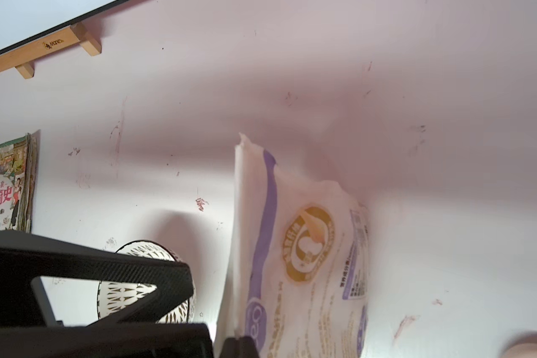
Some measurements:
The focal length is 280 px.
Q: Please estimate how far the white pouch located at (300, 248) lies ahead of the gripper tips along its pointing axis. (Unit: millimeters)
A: About 42 millimeters, forward only.
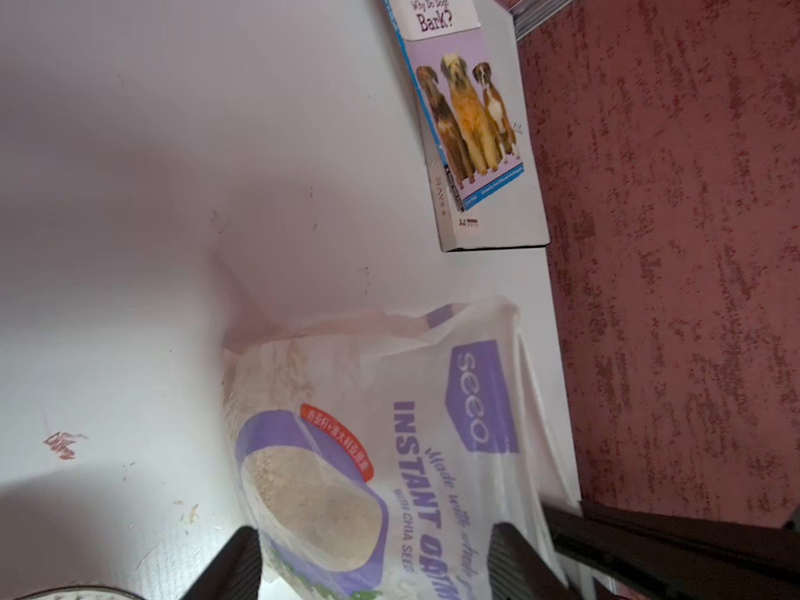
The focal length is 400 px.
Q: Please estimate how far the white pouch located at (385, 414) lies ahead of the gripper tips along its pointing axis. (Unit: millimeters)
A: About 46 millimeters, forward only.
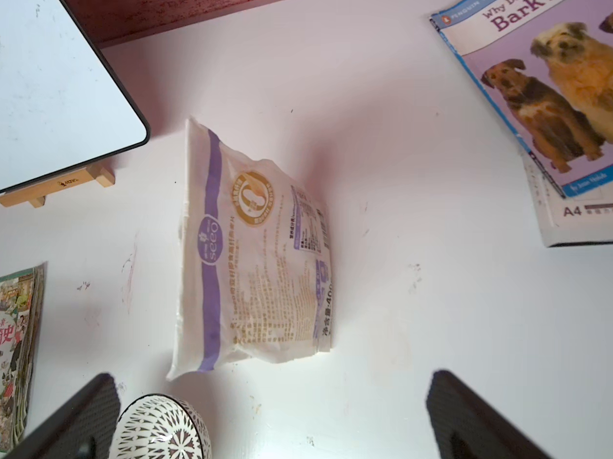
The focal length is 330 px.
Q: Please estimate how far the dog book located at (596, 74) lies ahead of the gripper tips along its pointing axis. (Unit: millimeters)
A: About 259 millimeters, forward only.
